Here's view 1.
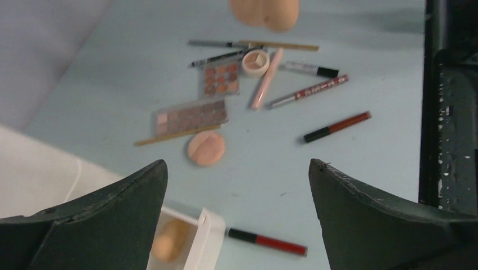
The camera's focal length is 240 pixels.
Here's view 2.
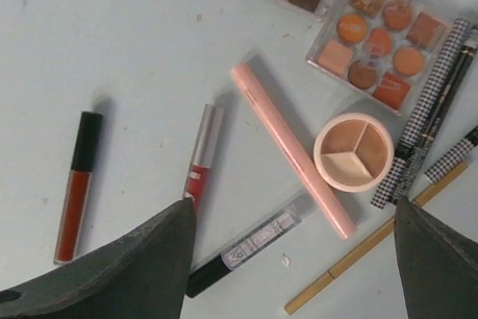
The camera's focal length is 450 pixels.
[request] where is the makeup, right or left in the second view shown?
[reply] Left.
